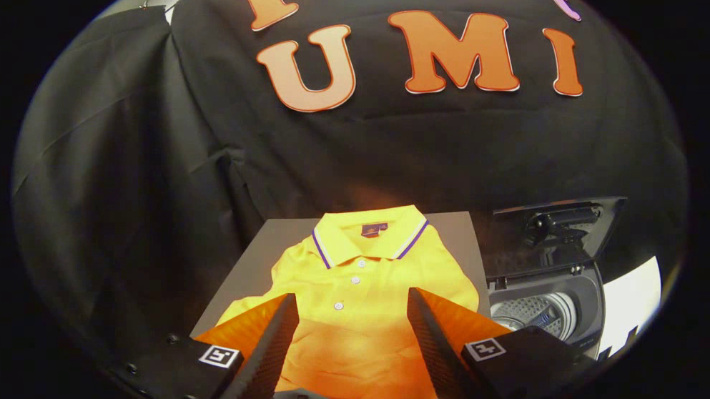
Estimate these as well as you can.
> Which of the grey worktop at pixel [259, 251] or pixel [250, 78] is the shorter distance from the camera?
the grey worktop at pixel [259, 251]
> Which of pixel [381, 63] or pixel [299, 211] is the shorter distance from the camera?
pixel [381, 63]
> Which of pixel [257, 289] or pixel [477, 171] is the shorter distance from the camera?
pixel [257, 289]
